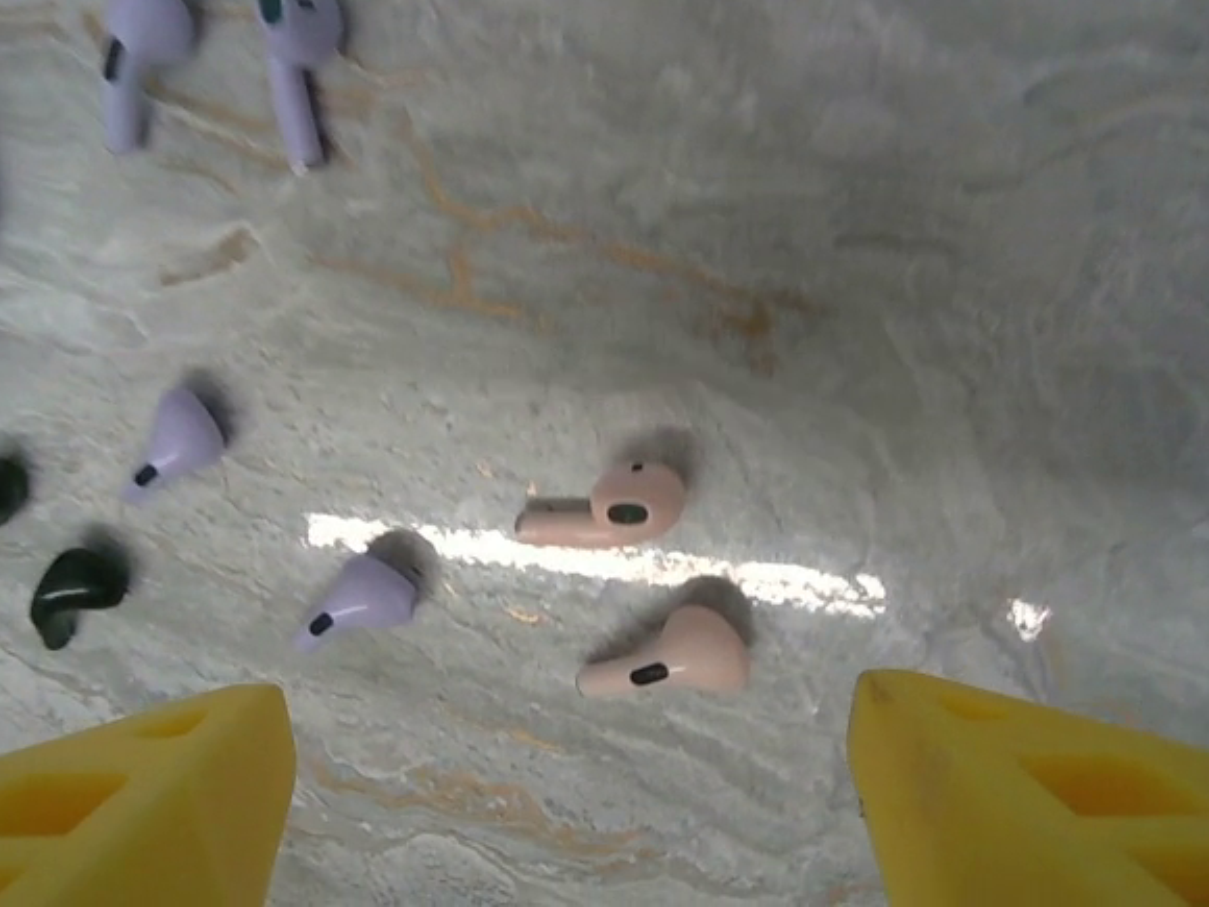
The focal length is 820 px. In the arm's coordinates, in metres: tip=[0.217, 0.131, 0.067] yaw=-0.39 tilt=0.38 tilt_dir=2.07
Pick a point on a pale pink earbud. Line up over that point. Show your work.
Pale pink earbud: at (638, 499)
Where the gripper would land: (659, 542)
Gap right in the picture ≈ 0.000 m
Gap up in the picture ≈ 0.013 m
Picture right, in the arm's axes = (cos(yaw), sin(yaw)) = (cos(-0.39), sin(-0.39)) = (0.925, -0.380)
Picture up, in the arm's axes = (-sin(yaw), cos(yaw)) = (0.380, 0.925)
Move = gap right · picture right + gap up · picture up = 0.000 · (0.925, -0.380) + 0.013 · (0.380, 0.925) = (0.005, 0.012) m
New position = tip + move = (0.217, 0.131) + (0.005, 0.012) = (0.222, 0.143) m
Length of the move = √(0.005² + 0.012²) = 0.013 m
Lined up already (within 0.02 m)? 0.013 < 0.02, so yes
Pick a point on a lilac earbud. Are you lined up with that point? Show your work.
Lilac earbud: at (149, 21)
Where the gripper would land: (659, 542)
Gap right in the picture ≈ -0.084 m
Gap up in the picture ≈ 0.092 m
Picture right, in the arm's axes = (cos(yaw), sin(yaw)) = (cos(-0.39), sin(-0.39)) = (0.925, -0.380)
Picture up, in the arm's axes = (-sin(yaw), cos(yaw)) = (0.380, 0.925)
Move = gap right · picture right + gap up · picture up = -0.084 · (0.925, -0.380) + 0.092 · (0.380, 0.925) = (-0.043, 0.117) m
New position = tip + move = (0.217, 0.131) + (-0.043, 0.117) = (0.174, 0.248) m
Length of the move = √((-0.043)² + 0.117²) = 0.125 m
Lined up (within 0.02 m)? 0.125 ≥ 0.02, so no
